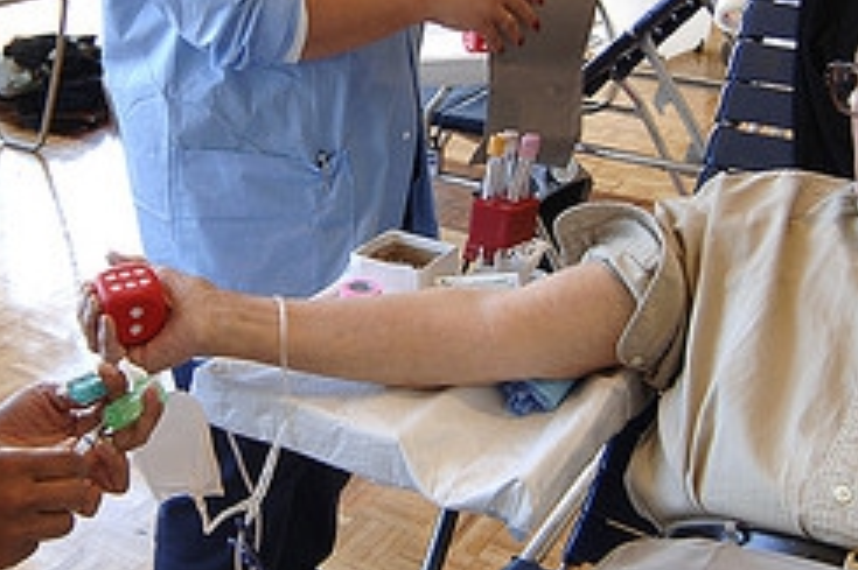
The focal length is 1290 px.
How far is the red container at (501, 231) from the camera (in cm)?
133.8
